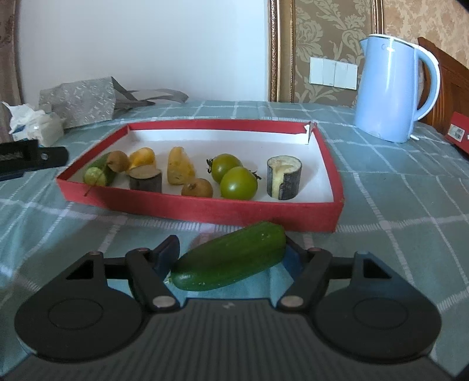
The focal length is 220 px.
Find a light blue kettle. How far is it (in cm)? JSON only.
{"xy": [390, 88], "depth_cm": 33.2}
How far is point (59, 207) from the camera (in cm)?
21.9
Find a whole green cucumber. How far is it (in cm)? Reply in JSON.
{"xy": [231, 260], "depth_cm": 11.5}
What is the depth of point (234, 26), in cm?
60.4
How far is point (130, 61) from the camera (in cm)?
68.0
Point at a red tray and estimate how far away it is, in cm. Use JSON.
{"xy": [205, 208], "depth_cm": 18.2}
